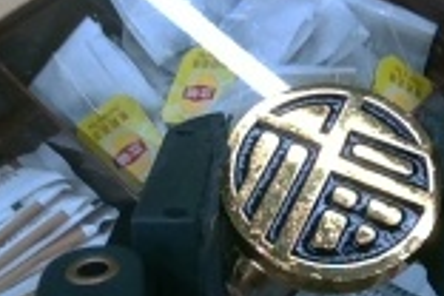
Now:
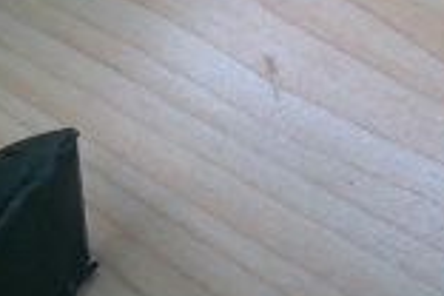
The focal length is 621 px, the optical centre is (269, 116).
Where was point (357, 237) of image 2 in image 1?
out of view
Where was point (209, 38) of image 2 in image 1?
out of view
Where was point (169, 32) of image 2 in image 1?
out of view
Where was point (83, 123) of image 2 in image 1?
out of view
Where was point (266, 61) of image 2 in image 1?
out of view
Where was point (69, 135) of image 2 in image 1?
on the gripper
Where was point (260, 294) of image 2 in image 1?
out of view
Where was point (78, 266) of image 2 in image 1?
on the gripper
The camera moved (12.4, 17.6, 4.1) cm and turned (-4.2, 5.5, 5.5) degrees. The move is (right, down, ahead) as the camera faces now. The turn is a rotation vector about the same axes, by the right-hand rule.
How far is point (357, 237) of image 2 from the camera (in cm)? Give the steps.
Same point in image 1: out of view, so can't triangulate
Estimated depth ≈ 10.3 cm
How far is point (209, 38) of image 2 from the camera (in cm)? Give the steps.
Same point in image 1: out of view, so can't triangulate
Estimated depth ≈ 12.3 cm
